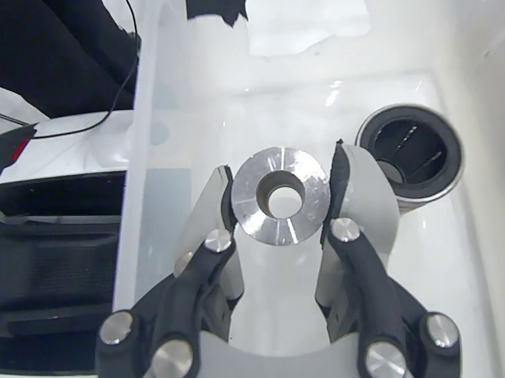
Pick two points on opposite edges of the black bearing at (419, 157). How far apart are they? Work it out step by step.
Real span ≈ 5.1 cm
Endpoints: (384, 108), (445, 193)
Span in the image = √((445 − 384)² + (193 − 108)²) = 105 px
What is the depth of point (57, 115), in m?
0.577
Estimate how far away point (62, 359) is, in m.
0.440
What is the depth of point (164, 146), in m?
0.137
